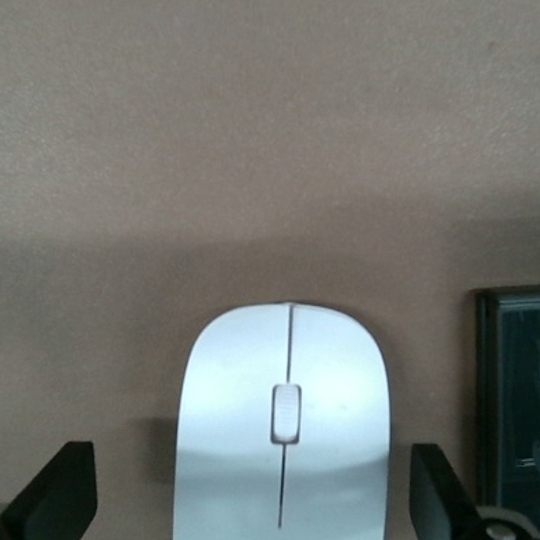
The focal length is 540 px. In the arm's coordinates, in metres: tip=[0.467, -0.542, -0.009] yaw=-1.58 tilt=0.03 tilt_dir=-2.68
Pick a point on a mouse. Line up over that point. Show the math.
Mouse: pixel (284, 447)
Spot straight below the gripper: (253, 476)
Error right in the picture ≈ 0.010 m
Error up in the picture ≈ 0.021 m
Picture right, in the arm's axes = (cos(yaw), sin(yaw)) = (cos(-1.58), sin(-1.58)) = (-0.009, -1.000)
Picture up, in the arm's axes = (-sin(yaw), cos(yaw)) = (1.000, -0.009)
Move = error right · picture right + error up · picture up = 0.010 · (-0.009, -1.000) + 0.021 · (1.000, -0.009) = (0.021, -0.010) m
New position = tip + move = (0.467, -0.542) + (0.021, -0.010) = (0.488, -0.552) m
Length of the move = √(0.021² + (-0.010)²) = 0.023 m
Lined up before the move (within 0.02 m)? 0.023 ≥ 0.02, so no
